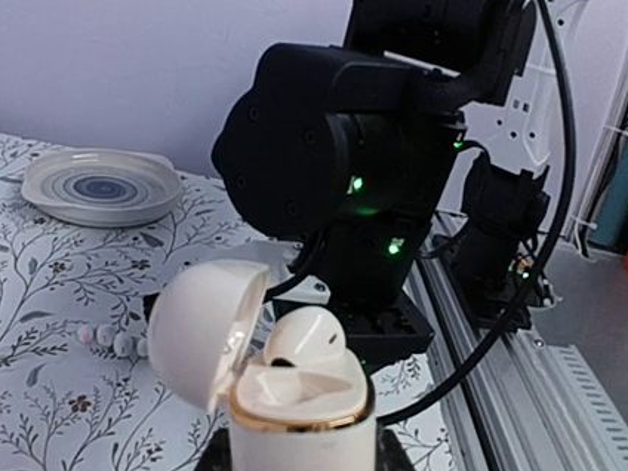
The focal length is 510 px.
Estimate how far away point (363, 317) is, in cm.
25.2
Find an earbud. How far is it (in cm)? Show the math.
Location: (308, 338)
Edges: (270, 336), (344, 336)
Size in pixels = 344 - 270 = 74 px
Real size ≈ 1.3 cm
Distance = focal length · real size / size in pixels = 510 · 1.3 / 74 = 9.0 cm
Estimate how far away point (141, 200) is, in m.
0.54
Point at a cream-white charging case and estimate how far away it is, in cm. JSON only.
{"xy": [301, 427], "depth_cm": 6.1}
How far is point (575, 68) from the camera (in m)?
0.67
